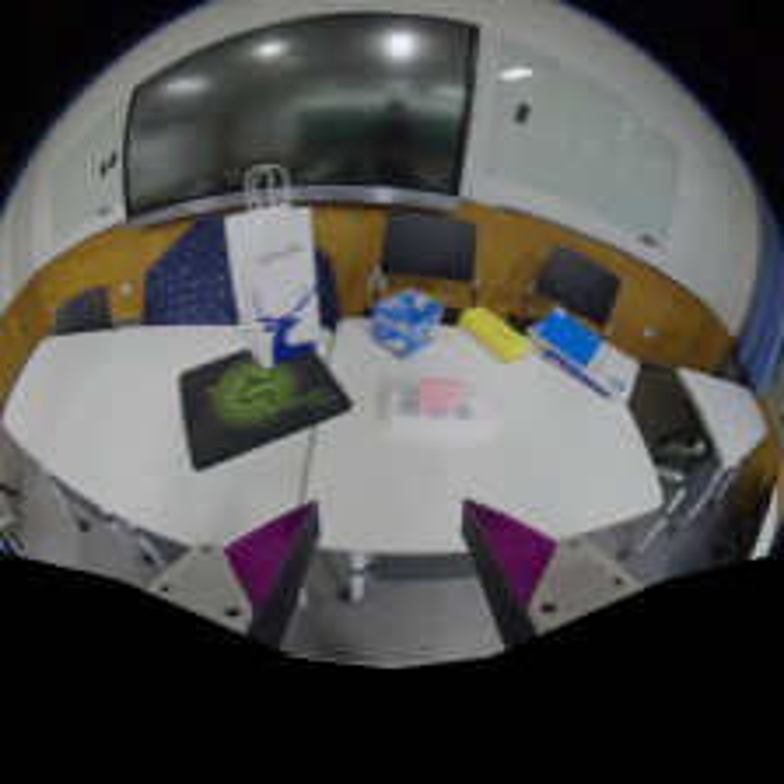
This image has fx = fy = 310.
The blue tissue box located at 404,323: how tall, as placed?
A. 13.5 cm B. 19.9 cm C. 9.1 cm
C
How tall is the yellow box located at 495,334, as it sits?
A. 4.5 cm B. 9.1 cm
A
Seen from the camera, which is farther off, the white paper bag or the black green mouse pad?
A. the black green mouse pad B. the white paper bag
A
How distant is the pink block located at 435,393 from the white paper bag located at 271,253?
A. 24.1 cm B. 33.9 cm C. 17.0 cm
B
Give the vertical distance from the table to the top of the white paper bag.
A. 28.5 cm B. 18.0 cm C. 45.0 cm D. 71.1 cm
A
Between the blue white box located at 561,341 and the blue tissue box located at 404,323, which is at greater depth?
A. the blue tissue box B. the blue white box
B
